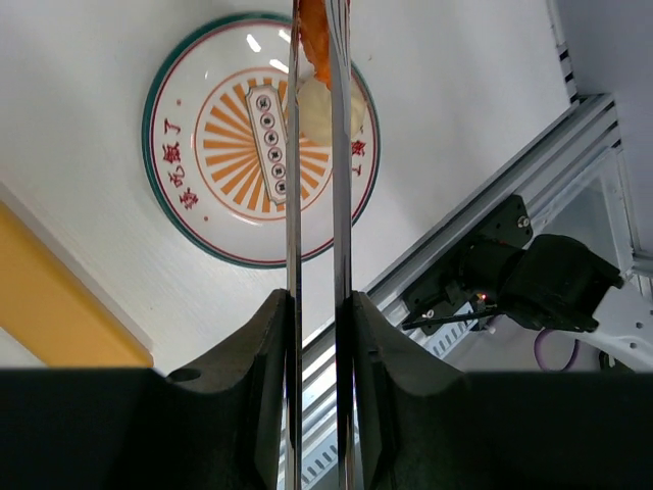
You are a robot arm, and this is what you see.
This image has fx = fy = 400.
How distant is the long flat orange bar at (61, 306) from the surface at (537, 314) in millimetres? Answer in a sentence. The distance is about 384 mm.
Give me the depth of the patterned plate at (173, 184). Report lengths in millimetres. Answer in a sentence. It's about 300 mm away.
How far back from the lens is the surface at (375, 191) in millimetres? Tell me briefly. About 399 mm.
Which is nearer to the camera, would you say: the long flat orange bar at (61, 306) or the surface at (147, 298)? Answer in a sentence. It looks like the long flat orange bar at (61, 306) is nearer.
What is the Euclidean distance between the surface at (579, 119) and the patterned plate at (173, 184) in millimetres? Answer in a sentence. It's about 515 mm.
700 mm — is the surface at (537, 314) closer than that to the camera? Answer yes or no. Yes.
